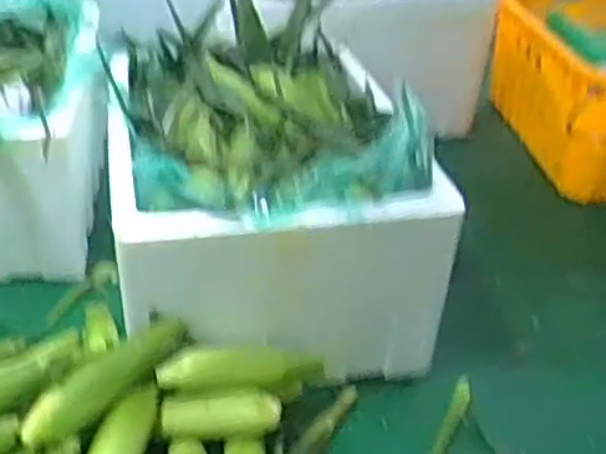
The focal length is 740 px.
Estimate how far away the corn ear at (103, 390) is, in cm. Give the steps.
Edge pixels: (22, 442), (182, 322)
Physical size ≈ 25.6 cm
Apparent size = √((182 - 22)² + (442 - 322)²) = 200 px
Distance from the camera = focal length × physical size / apparent size = 740 × 25.6 / 200 = 94.7 cm
